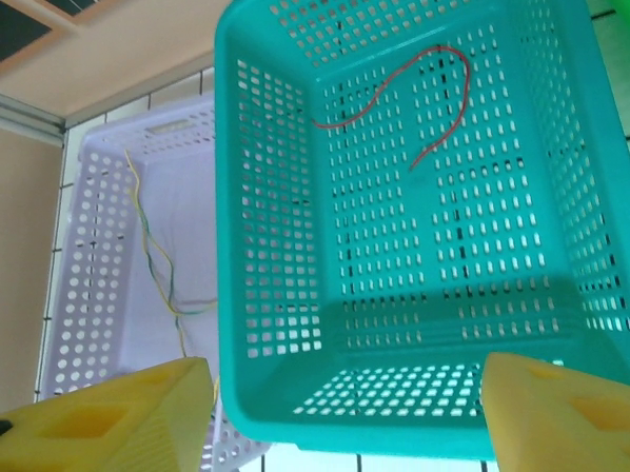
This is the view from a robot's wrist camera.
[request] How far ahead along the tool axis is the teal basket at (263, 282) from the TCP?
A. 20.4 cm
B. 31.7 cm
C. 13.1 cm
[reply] A.
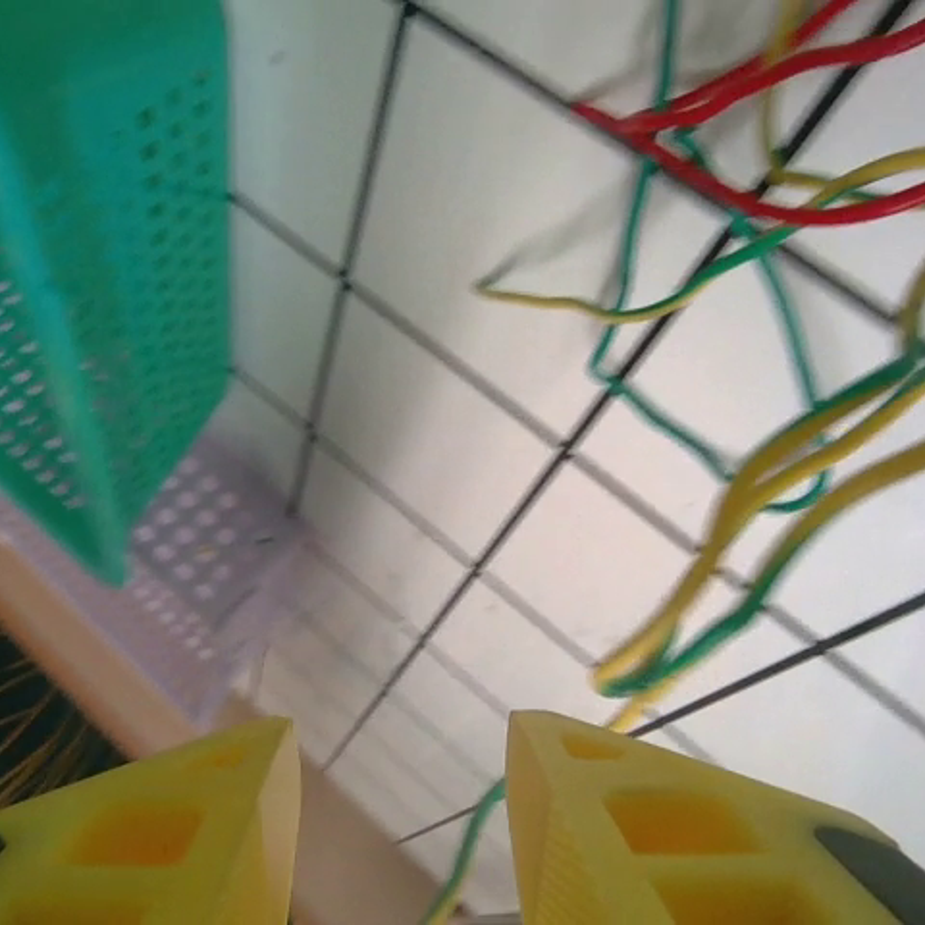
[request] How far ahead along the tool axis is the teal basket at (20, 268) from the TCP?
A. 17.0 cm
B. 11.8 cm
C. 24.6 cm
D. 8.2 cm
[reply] B.
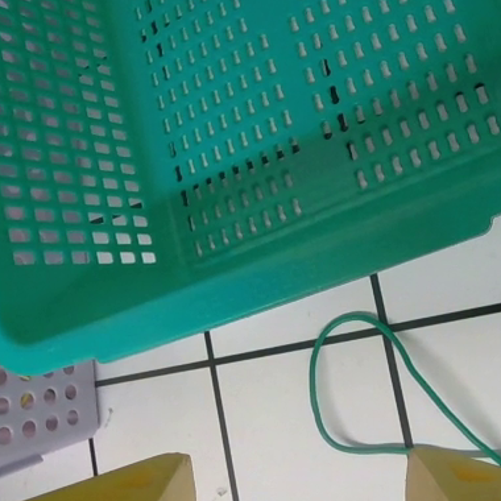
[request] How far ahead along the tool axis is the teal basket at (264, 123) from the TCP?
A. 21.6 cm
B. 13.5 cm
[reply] A.
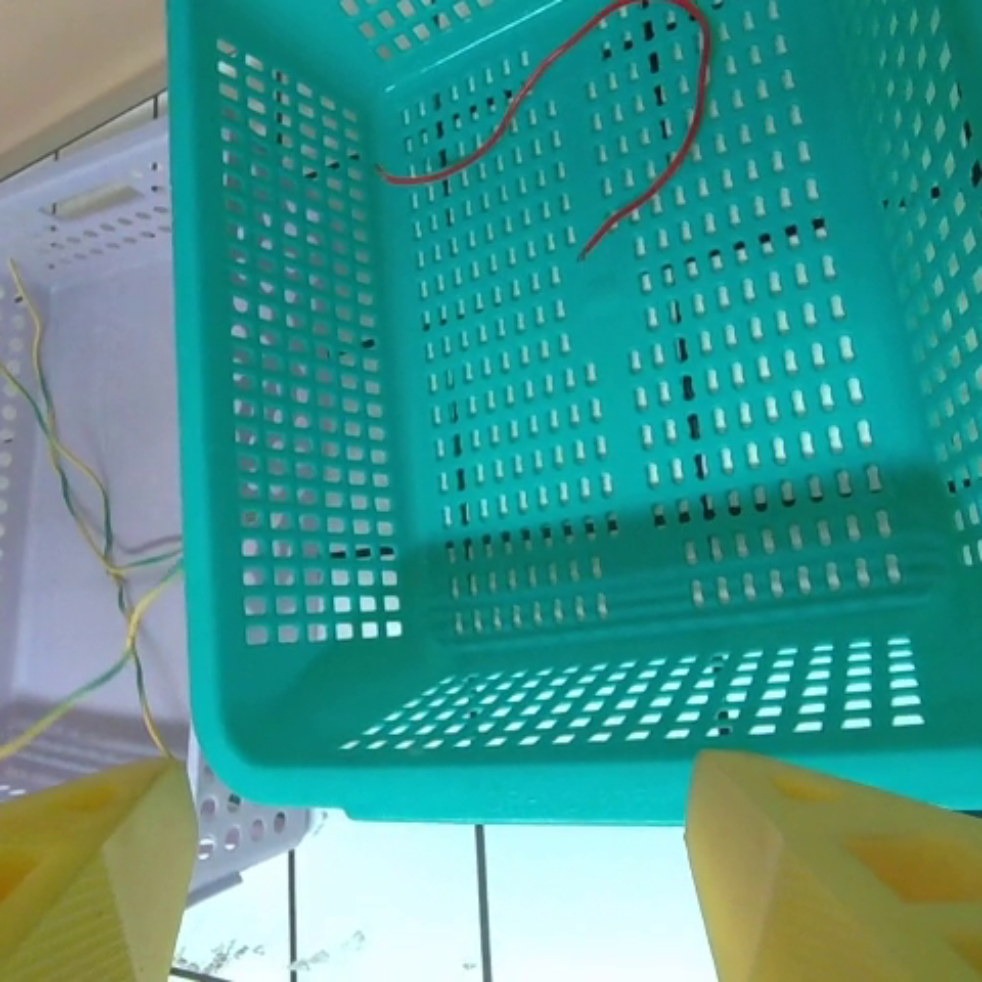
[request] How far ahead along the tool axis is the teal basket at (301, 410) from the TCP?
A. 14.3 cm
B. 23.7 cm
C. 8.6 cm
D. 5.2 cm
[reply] B.
